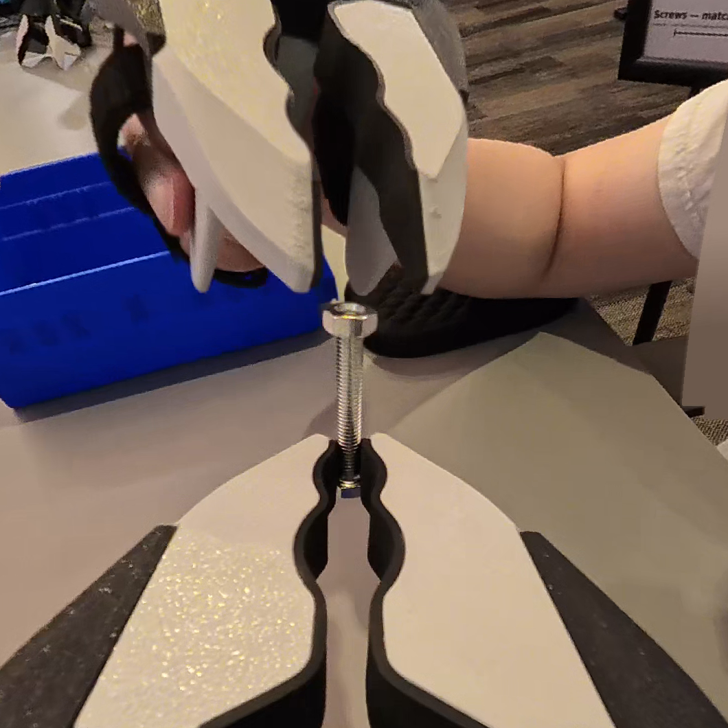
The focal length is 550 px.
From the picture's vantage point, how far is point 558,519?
1.050 feet

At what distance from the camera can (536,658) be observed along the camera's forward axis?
0.067 meters

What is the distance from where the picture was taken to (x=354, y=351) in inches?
4.66

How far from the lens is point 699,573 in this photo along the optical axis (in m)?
0.285

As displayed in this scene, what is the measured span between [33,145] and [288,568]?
1119 mm

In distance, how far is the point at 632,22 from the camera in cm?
74.0

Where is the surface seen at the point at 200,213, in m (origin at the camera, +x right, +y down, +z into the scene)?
(-0.039, -0.034, 0.141)

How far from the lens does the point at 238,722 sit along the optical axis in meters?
0.057

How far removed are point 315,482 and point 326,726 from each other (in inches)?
8.19

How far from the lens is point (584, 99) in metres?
2.559

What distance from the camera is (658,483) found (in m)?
0.332

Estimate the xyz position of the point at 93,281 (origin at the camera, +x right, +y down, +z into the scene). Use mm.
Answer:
(-186, -53, 394)

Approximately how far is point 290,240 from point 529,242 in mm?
301

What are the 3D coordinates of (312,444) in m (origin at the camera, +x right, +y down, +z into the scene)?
(-0.011, 0.018, 0.119)

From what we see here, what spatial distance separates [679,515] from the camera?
12.36 inches
